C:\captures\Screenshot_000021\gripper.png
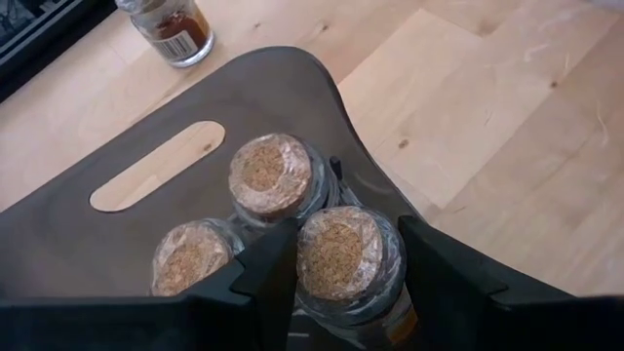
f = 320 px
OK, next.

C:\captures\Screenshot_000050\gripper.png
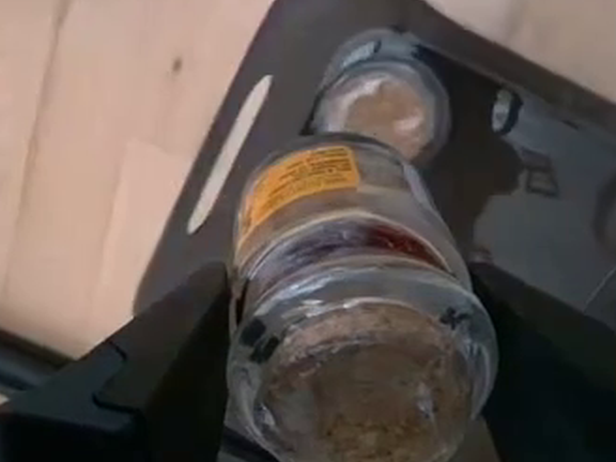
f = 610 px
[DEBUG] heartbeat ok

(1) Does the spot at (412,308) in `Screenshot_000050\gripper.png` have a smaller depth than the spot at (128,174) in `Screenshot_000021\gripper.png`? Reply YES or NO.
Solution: YES
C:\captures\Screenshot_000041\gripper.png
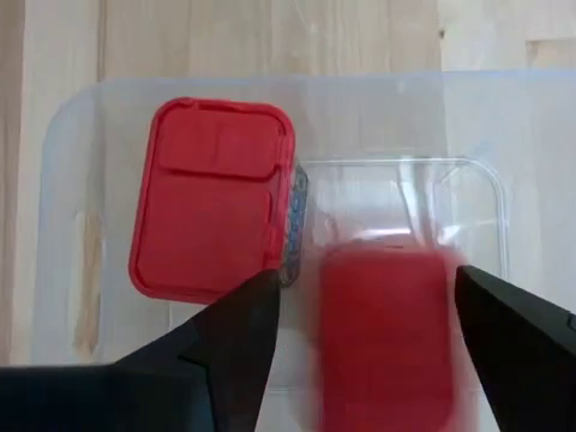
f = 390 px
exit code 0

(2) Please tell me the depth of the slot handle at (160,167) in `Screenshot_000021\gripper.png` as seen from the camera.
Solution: 19.7 cm
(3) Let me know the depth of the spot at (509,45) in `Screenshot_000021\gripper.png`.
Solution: 18.2 cm
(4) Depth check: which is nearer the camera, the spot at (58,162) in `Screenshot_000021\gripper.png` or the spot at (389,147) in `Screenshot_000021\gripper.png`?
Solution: the spot at (389,147) in `Screenshot_000021\gripper.png`
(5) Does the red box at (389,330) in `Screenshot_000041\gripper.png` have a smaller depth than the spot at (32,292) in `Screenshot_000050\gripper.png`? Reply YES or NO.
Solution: YES
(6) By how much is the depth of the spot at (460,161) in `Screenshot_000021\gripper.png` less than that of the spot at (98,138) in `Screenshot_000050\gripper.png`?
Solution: 10.1 cm
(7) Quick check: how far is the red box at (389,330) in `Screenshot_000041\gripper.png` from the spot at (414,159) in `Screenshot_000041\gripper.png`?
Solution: 12.0 cm
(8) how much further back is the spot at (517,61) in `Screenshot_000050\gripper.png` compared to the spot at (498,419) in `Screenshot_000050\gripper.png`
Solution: 13.4 cm
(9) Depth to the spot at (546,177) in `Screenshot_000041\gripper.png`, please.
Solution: 19.3 cm
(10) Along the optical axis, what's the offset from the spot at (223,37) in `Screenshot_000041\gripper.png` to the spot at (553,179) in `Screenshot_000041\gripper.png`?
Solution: -2.9 cm
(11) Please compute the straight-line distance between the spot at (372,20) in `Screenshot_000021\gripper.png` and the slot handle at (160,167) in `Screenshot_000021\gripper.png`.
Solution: 16.5 cm
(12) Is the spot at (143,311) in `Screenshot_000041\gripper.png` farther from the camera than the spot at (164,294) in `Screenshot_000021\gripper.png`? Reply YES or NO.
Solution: YES
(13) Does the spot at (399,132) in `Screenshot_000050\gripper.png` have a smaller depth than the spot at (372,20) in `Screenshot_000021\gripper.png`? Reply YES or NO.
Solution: YES
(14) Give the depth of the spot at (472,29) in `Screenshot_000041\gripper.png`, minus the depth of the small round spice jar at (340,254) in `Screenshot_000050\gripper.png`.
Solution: 12.2 cm
